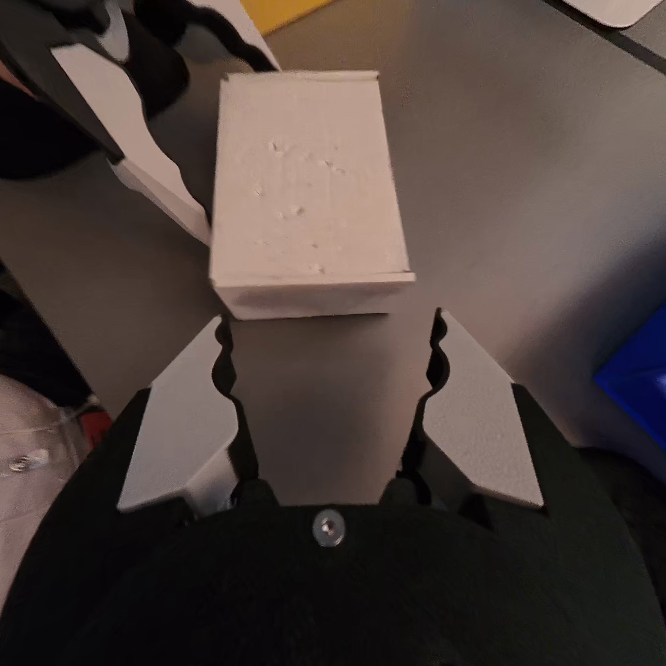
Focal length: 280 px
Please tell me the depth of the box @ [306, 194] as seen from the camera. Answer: 160 mm.
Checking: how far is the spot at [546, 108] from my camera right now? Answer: 265 mm.
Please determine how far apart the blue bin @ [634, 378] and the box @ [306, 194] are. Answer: 204 mm.
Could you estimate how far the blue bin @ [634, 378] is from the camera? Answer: 148 mm.
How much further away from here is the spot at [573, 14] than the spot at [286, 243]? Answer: 160 mm.
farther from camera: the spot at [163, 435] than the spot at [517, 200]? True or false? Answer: False.
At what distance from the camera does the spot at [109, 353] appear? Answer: 184 mm.
